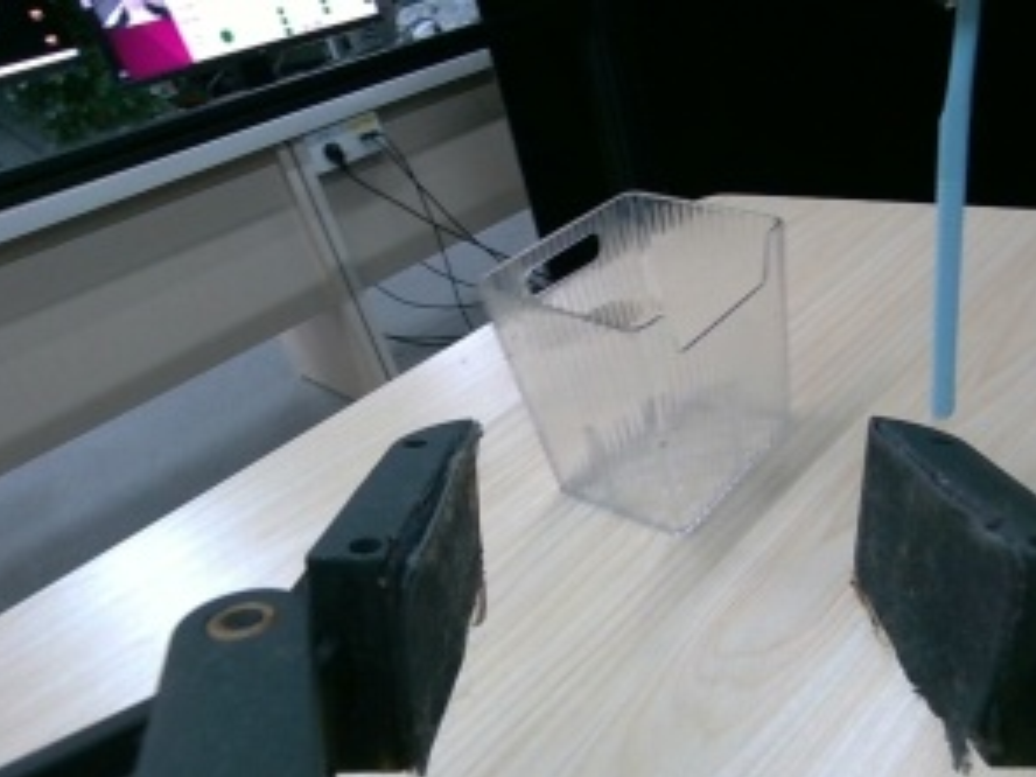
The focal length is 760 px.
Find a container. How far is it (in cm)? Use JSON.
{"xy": [659, 362], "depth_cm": 28.4}
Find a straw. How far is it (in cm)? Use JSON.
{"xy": [943, 397], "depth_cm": 26.7}
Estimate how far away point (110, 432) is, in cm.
193.4
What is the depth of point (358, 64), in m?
1.01
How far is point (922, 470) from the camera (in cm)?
8.7
